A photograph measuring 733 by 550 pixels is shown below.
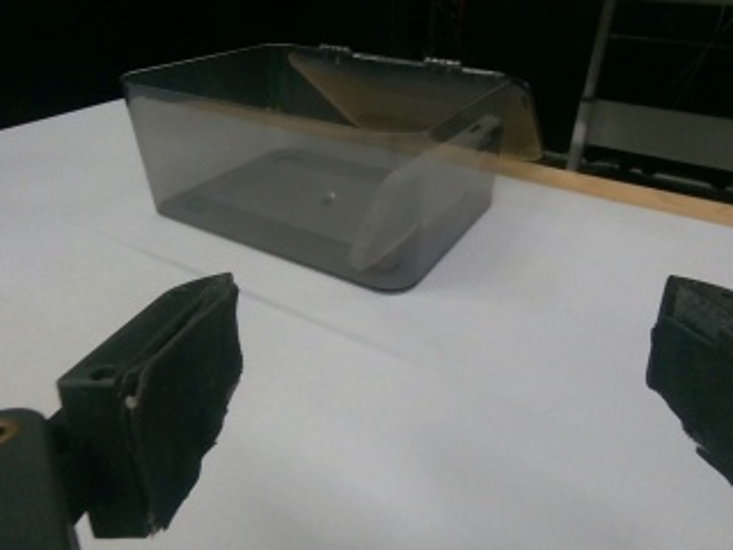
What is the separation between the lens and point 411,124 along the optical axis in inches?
16.64

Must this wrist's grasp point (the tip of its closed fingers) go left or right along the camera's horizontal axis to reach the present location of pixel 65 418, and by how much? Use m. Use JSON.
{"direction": "left", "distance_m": 0.053}

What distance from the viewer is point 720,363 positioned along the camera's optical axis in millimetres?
74

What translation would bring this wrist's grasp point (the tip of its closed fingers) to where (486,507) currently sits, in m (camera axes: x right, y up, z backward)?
(0.031, -0.080, -0.075)

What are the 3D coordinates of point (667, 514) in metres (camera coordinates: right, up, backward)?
(0.115, -0.092, -0.183)

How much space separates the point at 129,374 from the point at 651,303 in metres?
0.303

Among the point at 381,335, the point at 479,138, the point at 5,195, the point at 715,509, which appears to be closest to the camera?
the point at 715,509

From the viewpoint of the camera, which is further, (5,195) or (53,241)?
(5,195)

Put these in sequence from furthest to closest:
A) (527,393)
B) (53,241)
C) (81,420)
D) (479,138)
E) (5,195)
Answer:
1. (5,195)
2. (53,241)
3. (479,138)
4. (527,393)
5. (81,420)

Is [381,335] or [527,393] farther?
[381,335]

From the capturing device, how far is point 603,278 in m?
0.312

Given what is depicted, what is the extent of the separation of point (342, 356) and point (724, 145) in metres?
1.604

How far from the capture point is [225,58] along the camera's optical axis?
0.408 metres

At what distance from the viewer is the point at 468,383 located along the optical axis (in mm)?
239

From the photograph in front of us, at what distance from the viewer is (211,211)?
346 millimetres

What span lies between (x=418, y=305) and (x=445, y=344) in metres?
0.035

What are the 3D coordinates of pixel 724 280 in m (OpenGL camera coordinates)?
(0.233, -0.004, -0.309)

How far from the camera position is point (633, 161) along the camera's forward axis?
1537mm

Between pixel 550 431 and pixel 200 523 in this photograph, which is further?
pixel 550 431

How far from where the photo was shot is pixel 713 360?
2.97 inches

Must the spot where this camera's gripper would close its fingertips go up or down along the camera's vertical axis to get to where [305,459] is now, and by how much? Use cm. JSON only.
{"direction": "down", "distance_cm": 6.8}

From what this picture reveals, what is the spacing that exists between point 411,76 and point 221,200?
0.607 feet

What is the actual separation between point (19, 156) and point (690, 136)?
1.624 metres

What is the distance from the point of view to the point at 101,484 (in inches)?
2.61

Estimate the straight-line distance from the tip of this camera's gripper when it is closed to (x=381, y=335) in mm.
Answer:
158

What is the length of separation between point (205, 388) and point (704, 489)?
0.206 meters

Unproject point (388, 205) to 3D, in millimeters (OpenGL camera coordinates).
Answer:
(12, 37, -266)
